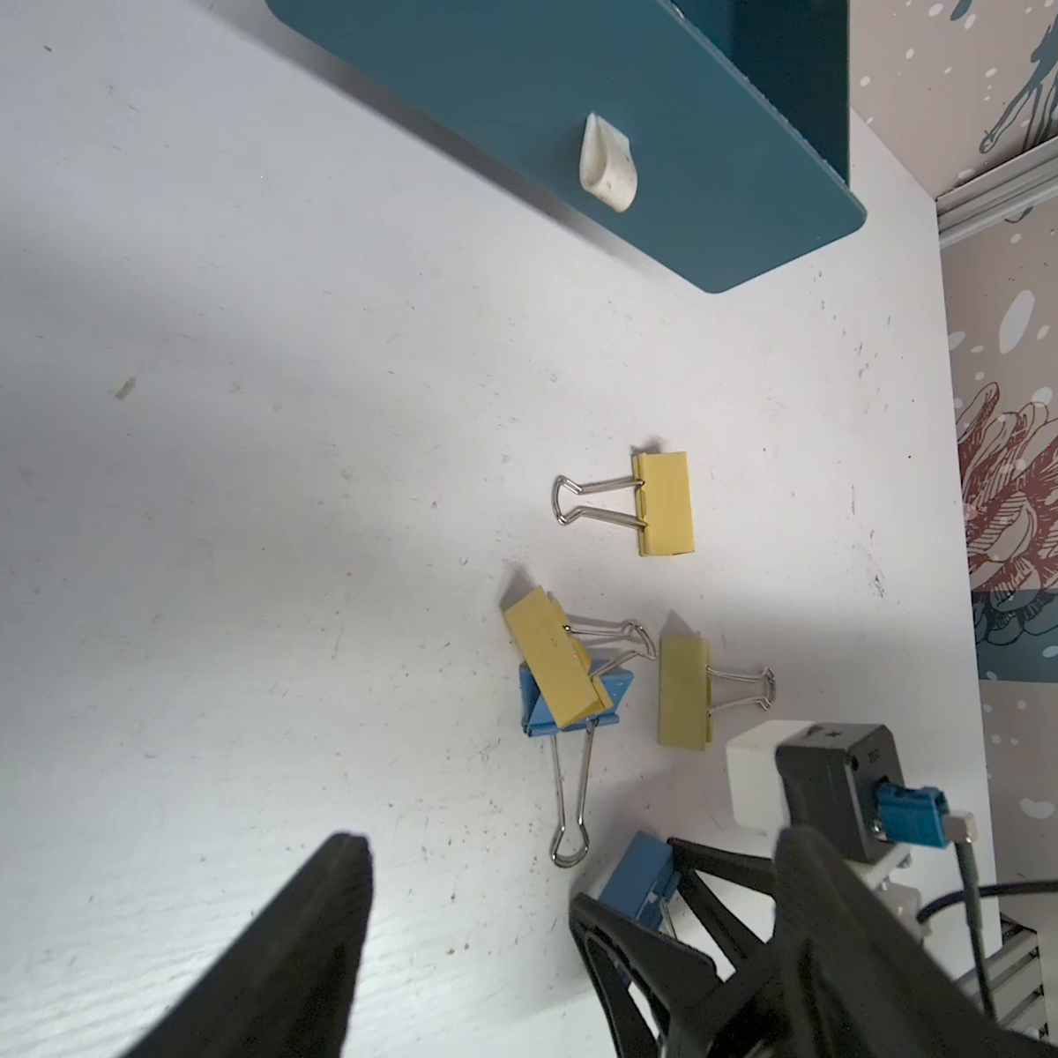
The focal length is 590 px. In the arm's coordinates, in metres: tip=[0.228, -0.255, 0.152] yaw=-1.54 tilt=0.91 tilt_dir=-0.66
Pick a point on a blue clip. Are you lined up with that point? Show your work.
Blue clip: pixel (641, 887)
Spot straight below the gripper: (311, 740)
Error right in the picture ≈ 0.141 m
Error up in the picture ≈ -0.070 m
Picture right, in the arm's axes = (cos(yaw), sin(yaw)) = (cos(-1.54), sin(-1.54)) = (0.031, -1.000)
Picture up, in the arm's axes = (-sin(yaw), cos(yaw)) = (1.000, 0.031)
Move = error right × picture right + error up × picture up = 0.141 × (0.031, -1.000) + (-0.070) × (1.000, 0.031) = (-0.066, -0.143) m
New position = tip + move = (0.228, -0.255) + (-0.066, -0.143) = (0.162, -0.398) m
Length of the move = √((-0.066)² + (-0.143)²) = 0.157 m
Lined up (within 0.02 m)? 0.157 ≥ 0.02, so no
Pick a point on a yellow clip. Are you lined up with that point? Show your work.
Yellow clip: pixel (659, 479)
Spot straight below the gripper: (311, 740)
Error right in the picture ≈ 0.162 m
Error up in the picture ≈ 0.109 m
Picture right, in the arm's axes = (cos(yaw), sin(yaw)) = (cos(-1.54), sin(-1.54)) = (0.031, -1.000)
Picture up, in the arm's axes = (-sin(yaw), cos(yaw)) = (1.000, 0.031)
Move = error right × picture right + error up × picture up = 0.162 × (0.031, -1.000) + 0.109 × (1.000, 0.031) = (0.114, -0.159) m
New position = tip + move = (0.228, -0.255) + (0.114, -0.159) = (0.342, -0.414) m
Length of the move = √(0.114² + (-0.159)²) = 0.196 m
Lined up (within 0.02 m)? 0.196 ≥ 0.02, so no
